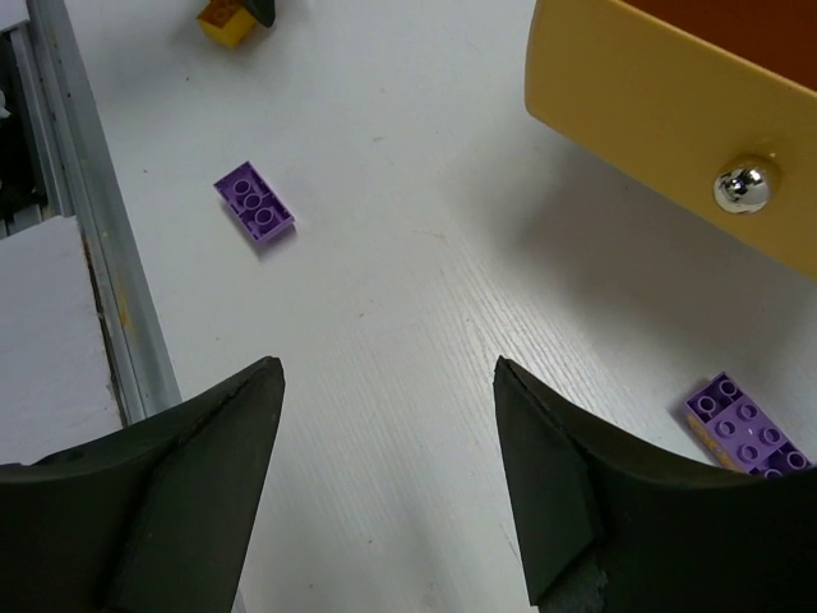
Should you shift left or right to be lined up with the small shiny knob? I'm going with right.
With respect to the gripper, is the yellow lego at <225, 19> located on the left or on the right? Left, judging by the image.
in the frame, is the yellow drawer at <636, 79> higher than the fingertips Yes.
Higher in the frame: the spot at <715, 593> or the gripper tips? The gripper tips are higher in the frame.
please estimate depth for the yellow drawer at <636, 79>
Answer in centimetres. Its depth is about 20.2 centimetres.
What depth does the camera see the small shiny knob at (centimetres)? That's 19.0 centimetres.
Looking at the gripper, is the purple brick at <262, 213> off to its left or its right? Left, that's it.
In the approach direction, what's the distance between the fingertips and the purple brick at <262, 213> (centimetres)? I'd say 19.7 centimetres.
